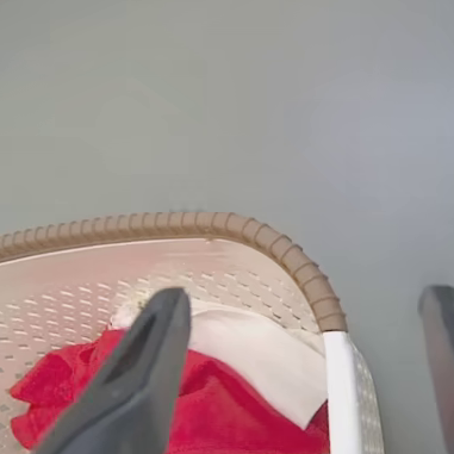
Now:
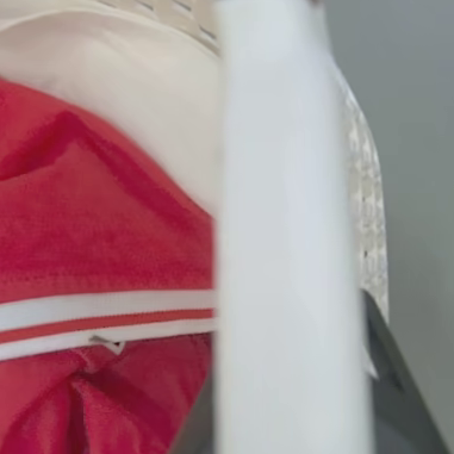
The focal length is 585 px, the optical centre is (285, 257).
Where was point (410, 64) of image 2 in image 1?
[317, 208]
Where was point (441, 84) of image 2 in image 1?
[347, 217]
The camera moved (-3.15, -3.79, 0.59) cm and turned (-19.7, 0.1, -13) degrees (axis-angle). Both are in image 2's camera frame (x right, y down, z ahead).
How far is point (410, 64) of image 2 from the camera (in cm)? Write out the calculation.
Same point in image 1: (317, 208)
Lens distortion: small
Without the rotation = (317, 208) rotated by (19.7, -0.1, 13) degrees = (354, 2)
Parallax in y = 2 - 64 = -62 px
Pixels from centre = 2 - 257 = -255 px
Depth = (focal length * move down - pixels from centre * move ahead) / parallax = (585 * (-3.79) - (-255) * 0.59) / (-62) = (-2217.15 - (-150.45)) / (-62) = -2066.7 / (-62) = 33.3 cm
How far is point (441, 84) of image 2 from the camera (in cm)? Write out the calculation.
Same point in image 1: (347, 217)
Lens distortion: small
Without the rotation = (347, 217) rotated by (19.7, -0.1, 13) degrees = (383, 20)
Parallax in y = 20 - 84 = -64 px
Pixels from centre = 20 - 257 = -237 px
Depth = (focal length * move down - pixels from centre * move ahead) / parallax = (585 * (-3.79) - (-237) * 0.59) / (-64) = (-2217.15 - (-139.83)) / (-64) = -2077.32 / (-64) = 32.5 cm
